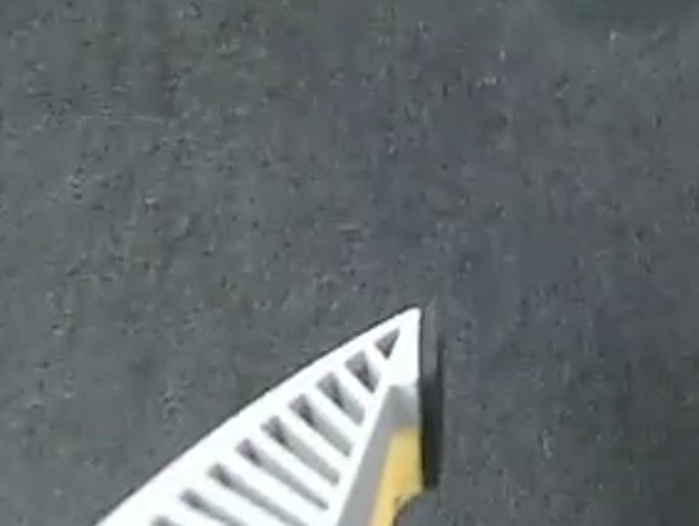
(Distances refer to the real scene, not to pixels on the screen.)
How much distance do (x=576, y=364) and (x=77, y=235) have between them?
0.097 metres

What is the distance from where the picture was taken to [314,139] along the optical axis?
0.223 meters

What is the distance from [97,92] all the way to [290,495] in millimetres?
149

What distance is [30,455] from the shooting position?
0.677ft

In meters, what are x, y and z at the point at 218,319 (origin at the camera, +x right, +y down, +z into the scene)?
(-0.024, 0.010, 0.211)

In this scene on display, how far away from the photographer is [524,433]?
0.644 feet

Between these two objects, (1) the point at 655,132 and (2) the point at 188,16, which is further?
(2) the point at 188,16

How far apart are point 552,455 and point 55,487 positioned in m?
0.085

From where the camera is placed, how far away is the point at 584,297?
204 mm

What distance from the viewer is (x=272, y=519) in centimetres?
9.8

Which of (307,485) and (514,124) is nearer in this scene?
(307,485)

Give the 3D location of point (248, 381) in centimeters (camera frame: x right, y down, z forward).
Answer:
(-1.8, 2.1, 20.6)

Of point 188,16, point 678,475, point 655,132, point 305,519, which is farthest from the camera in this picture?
point 188,16

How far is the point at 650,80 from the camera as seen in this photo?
0.718ft

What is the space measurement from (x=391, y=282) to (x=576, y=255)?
0.115ft

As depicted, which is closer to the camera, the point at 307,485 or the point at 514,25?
the point at 307,485

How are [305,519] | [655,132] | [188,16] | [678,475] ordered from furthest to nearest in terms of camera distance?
[188,16], [655,132], [678,475], [305,519]

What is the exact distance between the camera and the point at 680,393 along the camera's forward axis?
0.195m

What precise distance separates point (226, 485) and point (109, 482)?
0.103 m

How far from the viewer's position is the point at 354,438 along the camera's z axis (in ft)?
0.356

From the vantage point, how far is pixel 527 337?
203mm

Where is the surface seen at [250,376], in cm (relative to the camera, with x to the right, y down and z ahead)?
(-1.7, 2.0, 20.6)
